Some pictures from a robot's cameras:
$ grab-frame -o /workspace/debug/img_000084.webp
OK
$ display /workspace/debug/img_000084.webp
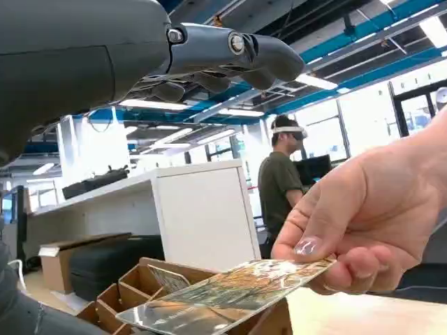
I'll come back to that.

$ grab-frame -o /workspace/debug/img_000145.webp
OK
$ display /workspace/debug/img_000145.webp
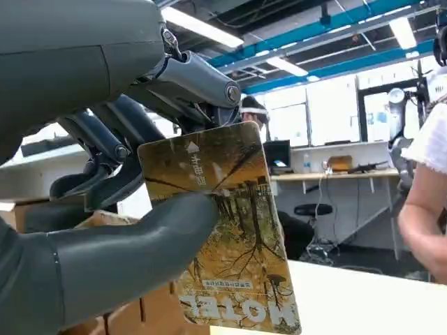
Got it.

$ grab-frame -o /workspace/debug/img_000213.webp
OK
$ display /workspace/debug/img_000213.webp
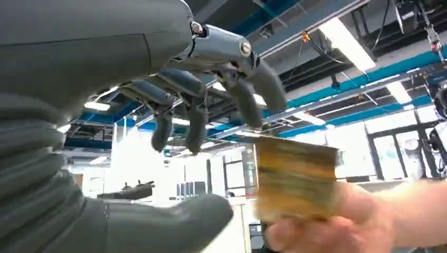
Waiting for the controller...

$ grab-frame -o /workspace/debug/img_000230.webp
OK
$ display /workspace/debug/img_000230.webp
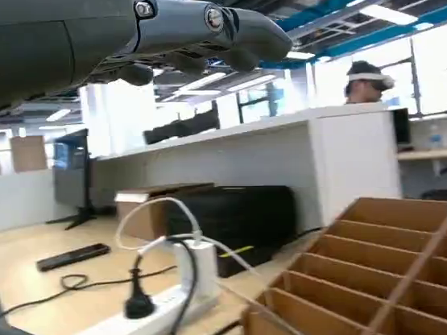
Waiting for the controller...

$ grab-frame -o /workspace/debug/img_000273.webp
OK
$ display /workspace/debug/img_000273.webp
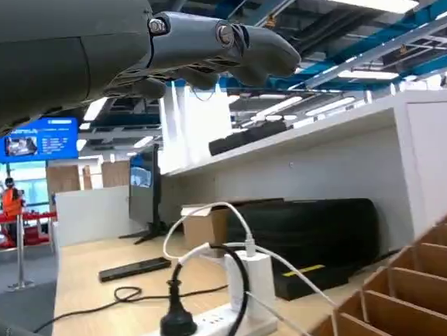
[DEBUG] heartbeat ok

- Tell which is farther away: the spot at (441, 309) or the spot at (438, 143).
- the spot at (438, 143)
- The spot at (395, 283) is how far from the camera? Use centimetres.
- approximately 21.9 centimeters
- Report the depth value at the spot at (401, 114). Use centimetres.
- approximately 39.3 centimeters
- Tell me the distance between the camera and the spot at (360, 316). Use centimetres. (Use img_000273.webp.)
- approximately 21.4 centimeters
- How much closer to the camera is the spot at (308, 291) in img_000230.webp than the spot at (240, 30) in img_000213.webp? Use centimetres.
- 237.5 centimeters
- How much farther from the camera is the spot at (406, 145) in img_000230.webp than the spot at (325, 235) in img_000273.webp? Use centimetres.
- 214.7 centimeters
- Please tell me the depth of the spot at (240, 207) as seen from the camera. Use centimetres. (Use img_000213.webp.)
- approximately 49.4 centimeters
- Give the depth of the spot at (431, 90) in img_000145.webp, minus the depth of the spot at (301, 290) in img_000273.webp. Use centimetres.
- 102.7 centimeters
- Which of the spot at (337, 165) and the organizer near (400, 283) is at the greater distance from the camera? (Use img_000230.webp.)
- the spot at (337, 165)
